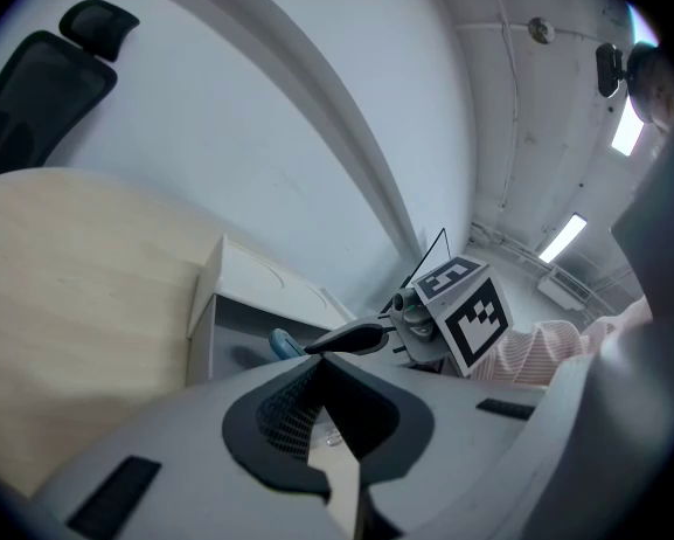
Operator: Which is the far one, the box wall seen at (200, 318) or the spot at (470, 254)?
Robot: the spot at (470, 254)
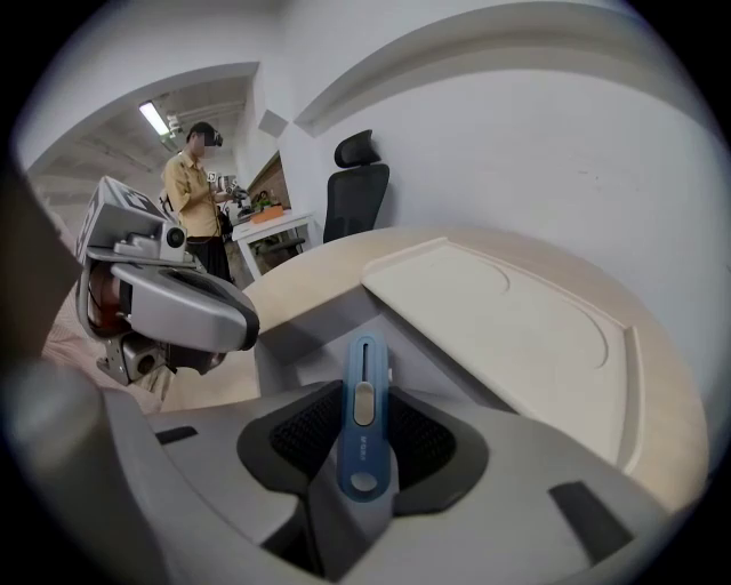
Operator: Which is the far one, the box seen at (300, 342) or the spot at (376, 193)?
Robot: the spot at (376, 193)
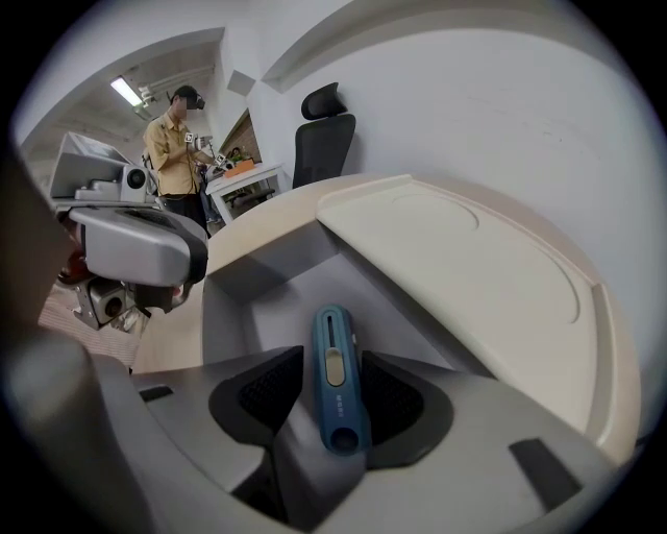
Operator: Which is the far one, the blue utility knife seen at (339, 381) or the grey tray seen at (272, 293)?
Robot: the grey tray
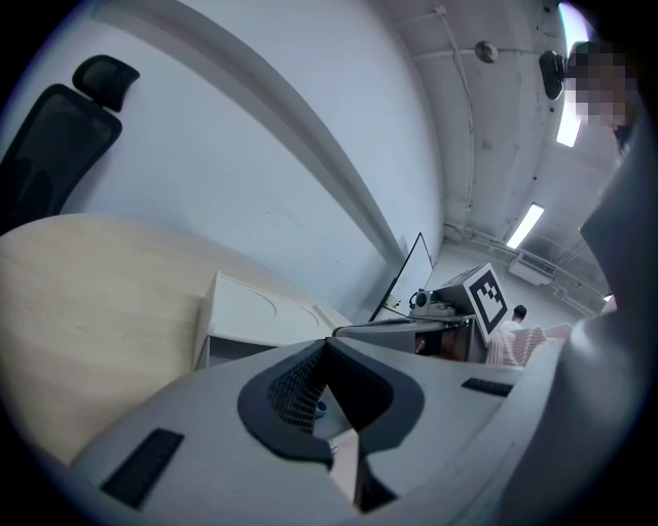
Operator: Which is the far one, the box seen at (258, 313) or the spot at (307, 248)?
Robot: the spot at (307, 248)
